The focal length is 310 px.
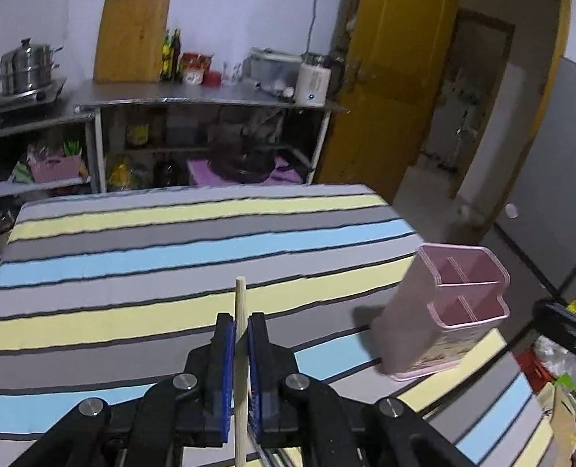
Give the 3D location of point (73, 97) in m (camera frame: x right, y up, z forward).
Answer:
(-0.830, 0.565, 0.902)

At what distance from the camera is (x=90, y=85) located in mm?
1040

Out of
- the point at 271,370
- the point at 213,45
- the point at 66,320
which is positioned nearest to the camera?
the point at 271,370

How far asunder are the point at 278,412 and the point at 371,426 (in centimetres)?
2.5

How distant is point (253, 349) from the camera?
0.314 feet

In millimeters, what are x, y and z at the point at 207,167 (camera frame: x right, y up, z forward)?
(-393, 332, 1443)

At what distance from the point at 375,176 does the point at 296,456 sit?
6.299ft

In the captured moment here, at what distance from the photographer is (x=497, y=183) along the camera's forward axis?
2.425m

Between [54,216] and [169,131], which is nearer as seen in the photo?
[54,216]

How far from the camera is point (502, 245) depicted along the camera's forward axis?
1.030 meters

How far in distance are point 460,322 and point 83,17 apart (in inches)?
65.81

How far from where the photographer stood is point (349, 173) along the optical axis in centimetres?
182.0

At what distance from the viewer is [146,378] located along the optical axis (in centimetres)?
26.2

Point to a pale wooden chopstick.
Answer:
(240, 372)

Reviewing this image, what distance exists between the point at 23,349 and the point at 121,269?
175mm

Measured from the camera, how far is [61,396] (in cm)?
20.8

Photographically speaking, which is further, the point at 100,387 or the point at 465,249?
the point at 465,249

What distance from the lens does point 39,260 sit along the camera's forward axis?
0.325m
